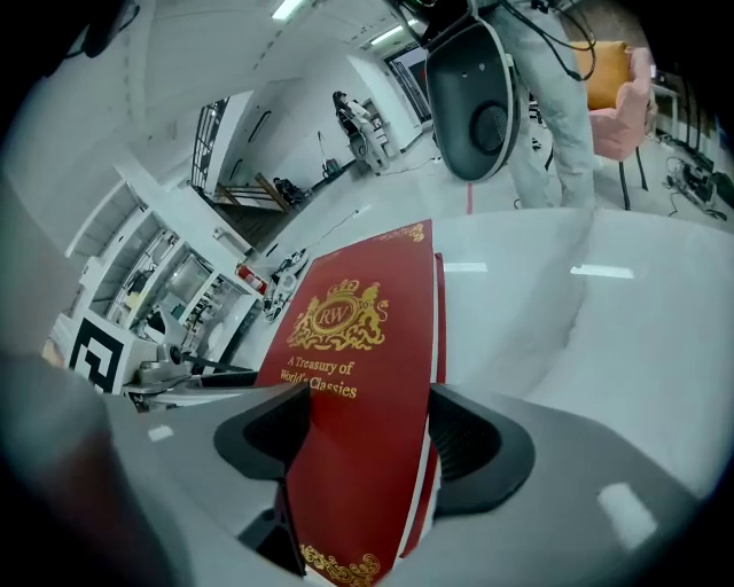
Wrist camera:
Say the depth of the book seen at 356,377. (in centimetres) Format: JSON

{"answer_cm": 10.7}

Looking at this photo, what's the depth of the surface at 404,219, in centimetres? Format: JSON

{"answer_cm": 116.1}

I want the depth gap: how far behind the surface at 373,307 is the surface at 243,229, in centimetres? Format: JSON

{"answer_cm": 325.0}

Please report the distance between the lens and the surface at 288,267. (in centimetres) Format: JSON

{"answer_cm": 144.7}

